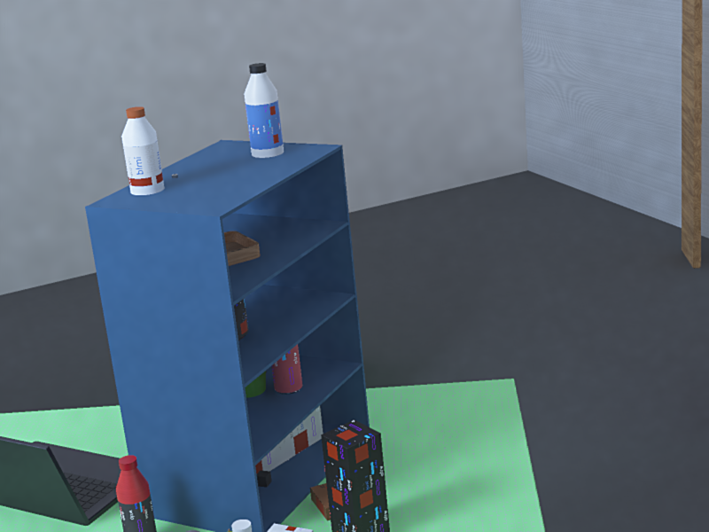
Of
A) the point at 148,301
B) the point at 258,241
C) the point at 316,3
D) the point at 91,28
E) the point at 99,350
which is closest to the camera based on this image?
the point at 148,301

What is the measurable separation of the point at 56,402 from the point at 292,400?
7.808 feet

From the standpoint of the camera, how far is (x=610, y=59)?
18.903ft

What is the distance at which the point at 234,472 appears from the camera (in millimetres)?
2102

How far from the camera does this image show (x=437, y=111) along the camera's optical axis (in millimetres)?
6288

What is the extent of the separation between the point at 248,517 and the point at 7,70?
3659 mm

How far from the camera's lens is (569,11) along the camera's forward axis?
5963 millimetres

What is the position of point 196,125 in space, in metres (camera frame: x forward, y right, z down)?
(5.743, -0.732, -0.650)

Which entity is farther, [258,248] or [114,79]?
[114,79]

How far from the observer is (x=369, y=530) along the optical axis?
208.5cm

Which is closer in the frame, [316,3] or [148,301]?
[148,301]

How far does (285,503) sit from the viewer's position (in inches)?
87.84

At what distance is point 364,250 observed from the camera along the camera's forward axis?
5.675 m

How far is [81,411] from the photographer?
2673 millimetres

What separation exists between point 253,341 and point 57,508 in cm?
46.9

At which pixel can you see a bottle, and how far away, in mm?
[134, 497], 2084 mm

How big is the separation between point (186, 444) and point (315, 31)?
13.134 ft

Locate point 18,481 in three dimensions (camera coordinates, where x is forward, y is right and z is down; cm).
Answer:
(223.2, -60.5, 38.6)
